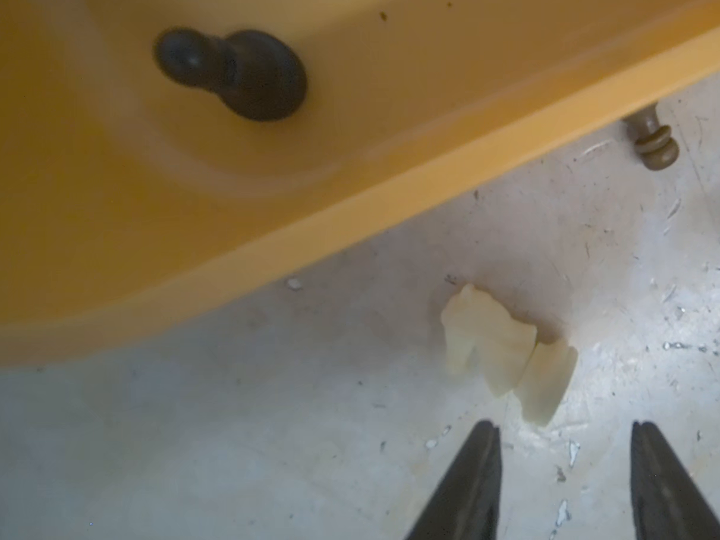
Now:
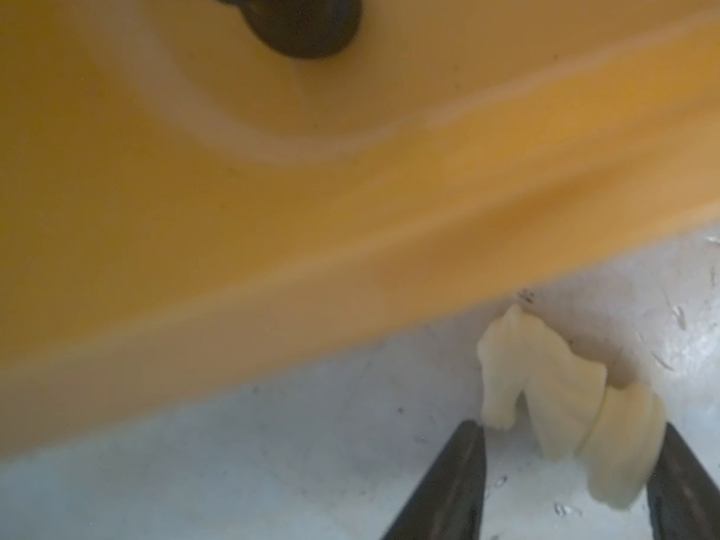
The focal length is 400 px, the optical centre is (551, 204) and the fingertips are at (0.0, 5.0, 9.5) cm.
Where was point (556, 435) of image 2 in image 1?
[497, 380]
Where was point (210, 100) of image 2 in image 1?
[194, 158]
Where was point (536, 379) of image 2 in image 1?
[484, 341]
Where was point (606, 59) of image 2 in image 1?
[490, 102]
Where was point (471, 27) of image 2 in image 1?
[390, 88]
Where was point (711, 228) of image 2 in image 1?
[581, 214]
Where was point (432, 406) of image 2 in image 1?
[387, 375]
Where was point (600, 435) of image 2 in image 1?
[529, 375]
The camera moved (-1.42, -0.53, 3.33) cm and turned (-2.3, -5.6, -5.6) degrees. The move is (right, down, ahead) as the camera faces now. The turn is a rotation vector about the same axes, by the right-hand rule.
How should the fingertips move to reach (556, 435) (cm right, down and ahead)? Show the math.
Match in image 1: (497, 380)
Lens distortion: small
Corrected for the turn = (497, 380) rotated by (2.3, 5.6, 5.6) degrees = (521, 355)
Parallax in y = 355 − 435 = -80 px
Pixels from centre = 355 − 204 = 151 px
Depth = (focal length × move down − pixels from centre × move ahead) ÷ parallax = (400 × (-0.53) − 151 × 3.33) ÷ (-80) = (-212 − 502.83) ÷ (-80) = -714.83 ÷ (-80) = 8.9 cm
Right of the camera ≈ 0.1 cm
Down from the camera ≈ 4.8 cm
Offset = (right, down, depth) − fingertips = (0.1, 4.8, 8.9) − (0.0, 5.0, 9.5) = (0.1, -0.2, -0.6) cm
Between the fingers? yes
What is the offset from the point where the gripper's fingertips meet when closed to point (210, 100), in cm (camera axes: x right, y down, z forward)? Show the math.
Match in image 1: (194, 158)
Lens distortion: small
Corrected for the turn = (194, 158) rotated by (2.3, 5.6, 5.6) degrees = (263, 115)
Parallax in x = 263 − 210 = 53 px
Pixels from centre = 263 − 551 = -288 px
Depth = (focal length × move right − pixels from centre × move ahead) ÷ parallax = (400 × (-1.42) − (-288) × 3.33) ÷ 53 = (-568 − (-959.04)) ÷ 53 = 391.04 ÷ 53 = 7.4 cm
Right of the camera = (x − centre x) × depth ÷ focal length = (210 − 551) × 7.4 ÷ 400 = -6.3 cm
Down from the camera = (y − centre y) × depth ÷ focal length = (100 − 204) × 7.4 ÷ 400 = -1.9 cm
Offset = (right, down, depth) − fingertips = (-6.3, -1.9, 7.4) − (0.0, 5.0, 9.5) = (-6.3, -6.9, -2.1) cm
Between the fingers? no
